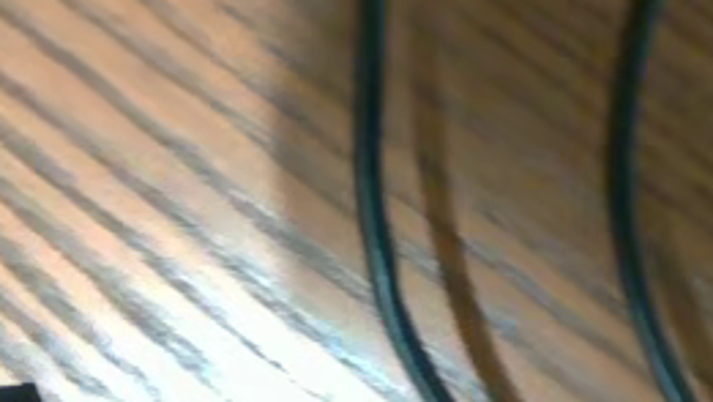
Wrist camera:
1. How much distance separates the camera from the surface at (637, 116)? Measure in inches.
The surface at (637, 116) sits about 6.0 in away.
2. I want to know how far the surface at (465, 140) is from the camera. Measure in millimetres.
156 mm.
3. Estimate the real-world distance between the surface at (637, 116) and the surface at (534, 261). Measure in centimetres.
It comes to 3.1 cm.
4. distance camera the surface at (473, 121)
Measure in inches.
6.1 in.
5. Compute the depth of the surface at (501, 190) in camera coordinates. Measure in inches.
6.1 in.
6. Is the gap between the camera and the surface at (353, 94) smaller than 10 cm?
No
